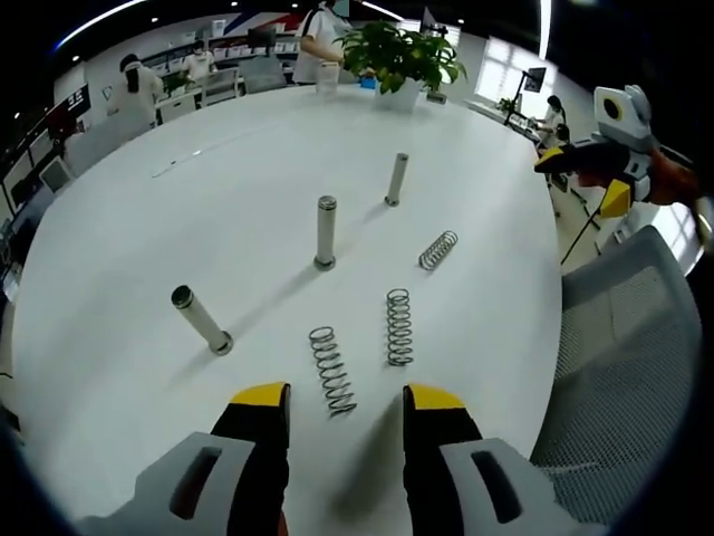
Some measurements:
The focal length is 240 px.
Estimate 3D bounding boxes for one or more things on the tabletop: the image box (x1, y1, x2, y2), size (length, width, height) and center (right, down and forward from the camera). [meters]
1. metal cylindrical pin: [171, 285, 233, 356]; [0.015, 0.012, 0.058]; [-0.081, 0.031, 0.106] m
2. metal cylindrical pin: [313, 195, 337, 271]; [0.014, 0.009, 0.058]; [-0.022, -0.021, 0.160] m

